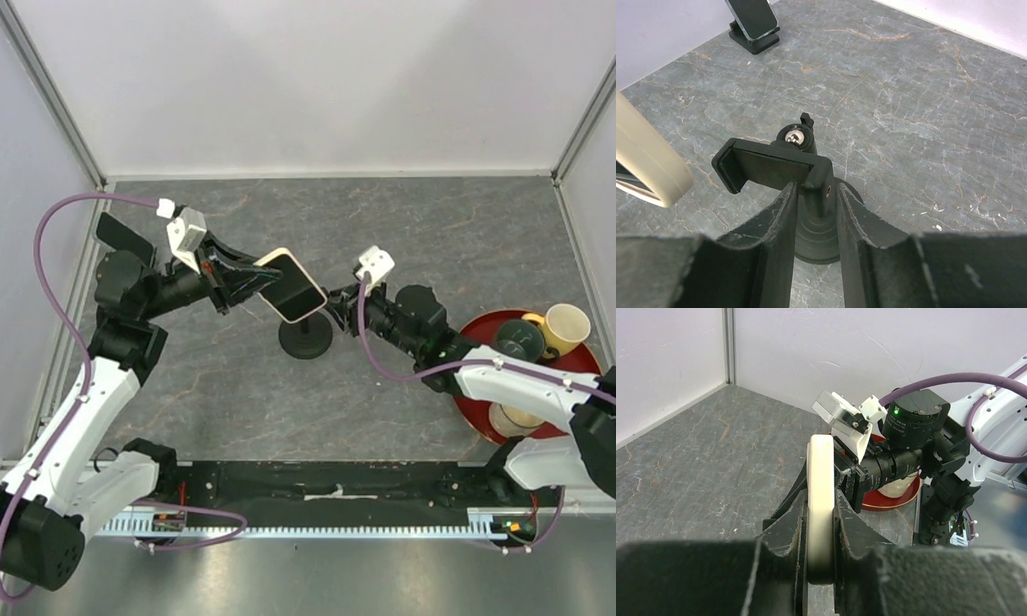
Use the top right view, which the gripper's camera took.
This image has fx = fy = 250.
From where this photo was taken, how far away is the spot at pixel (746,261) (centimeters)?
4.6 centimeters
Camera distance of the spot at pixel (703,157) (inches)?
15.6 inches
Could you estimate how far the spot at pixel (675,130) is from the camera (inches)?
17.1 inches
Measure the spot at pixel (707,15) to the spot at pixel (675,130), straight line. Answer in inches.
13.9 inches
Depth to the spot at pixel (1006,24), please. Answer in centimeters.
44.8 centimeters
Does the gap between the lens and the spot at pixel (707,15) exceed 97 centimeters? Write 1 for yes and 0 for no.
0
